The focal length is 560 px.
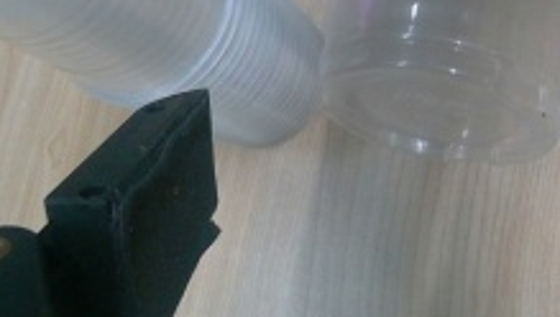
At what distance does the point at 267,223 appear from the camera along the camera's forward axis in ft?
0.858

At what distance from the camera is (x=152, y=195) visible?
80 mm

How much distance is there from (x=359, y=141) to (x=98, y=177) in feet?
0.595

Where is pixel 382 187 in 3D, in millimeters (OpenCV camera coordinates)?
(45, 13, 240)

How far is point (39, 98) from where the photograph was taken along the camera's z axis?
1.099 feet

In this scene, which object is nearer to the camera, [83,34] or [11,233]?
[11,233]

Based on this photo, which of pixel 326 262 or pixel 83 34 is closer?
pixel 83 34

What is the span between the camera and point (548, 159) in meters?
0.211

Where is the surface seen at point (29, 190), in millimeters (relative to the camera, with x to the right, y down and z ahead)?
(-135, 16, 327)

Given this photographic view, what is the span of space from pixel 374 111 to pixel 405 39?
22 mm

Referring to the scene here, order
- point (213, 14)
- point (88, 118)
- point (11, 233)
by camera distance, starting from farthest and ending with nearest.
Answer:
point (88, 118) > point (213, 14) > point (11, 233)

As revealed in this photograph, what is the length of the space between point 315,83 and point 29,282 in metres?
0.192

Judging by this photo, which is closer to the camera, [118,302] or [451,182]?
[118,302]

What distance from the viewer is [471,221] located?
8.73 inches

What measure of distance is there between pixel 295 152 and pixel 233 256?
0.056m

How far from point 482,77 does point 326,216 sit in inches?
6.26

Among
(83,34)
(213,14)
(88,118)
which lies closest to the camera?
(83,34)

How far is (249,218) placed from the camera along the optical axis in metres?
0.266

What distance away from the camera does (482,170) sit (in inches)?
8.74

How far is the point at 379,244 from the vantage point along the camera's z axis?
23.7 cm

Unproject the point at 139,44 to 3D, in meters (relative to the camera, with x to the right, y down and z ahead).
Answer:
(-0.040, -0.033, 0.164)

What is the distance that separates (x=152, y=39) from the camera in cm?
16.5

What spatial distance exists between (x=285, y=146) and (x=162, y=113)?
169mm
